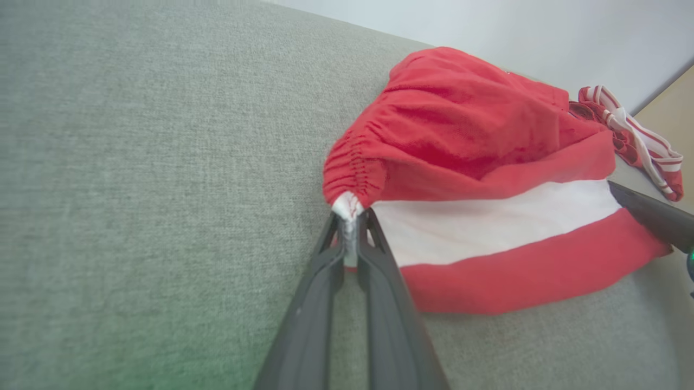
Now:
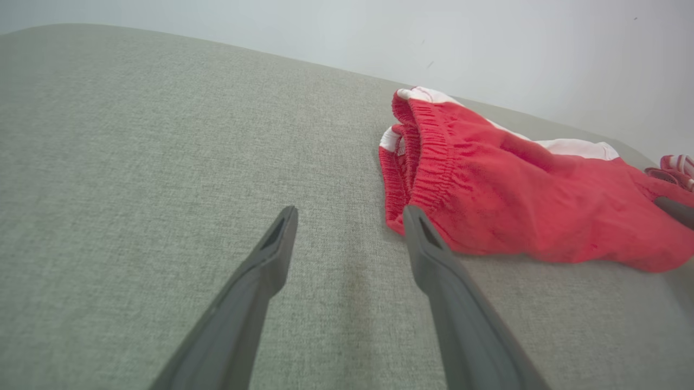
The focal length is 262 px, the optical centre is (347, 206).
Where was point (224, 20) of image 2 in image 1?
out of view
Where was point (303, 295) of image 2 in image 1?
[88, 307]
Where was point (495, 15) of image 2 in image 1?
out of view
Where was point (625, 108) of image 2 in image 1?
[544, 46]
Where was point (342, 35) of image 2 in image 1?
out of view
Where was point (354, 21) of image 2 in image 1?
out of view
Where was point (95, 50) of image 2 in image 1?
out of view
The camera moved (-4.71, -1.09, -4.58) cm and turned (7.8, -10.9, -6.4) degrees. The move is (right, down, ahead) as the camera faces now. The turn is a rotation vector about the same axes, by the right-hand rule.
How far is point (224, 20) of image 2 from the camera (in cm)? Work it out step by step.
Same point in image 1: out of view, so can't triangulate
Estimated depth ≈ 46.5 cm
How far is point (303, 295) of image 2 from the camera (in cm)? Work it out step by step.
Same point in image 1: (88, 307)
Lens distortion: too large to triangulate
Estimated depth ≈ 13.3 cm
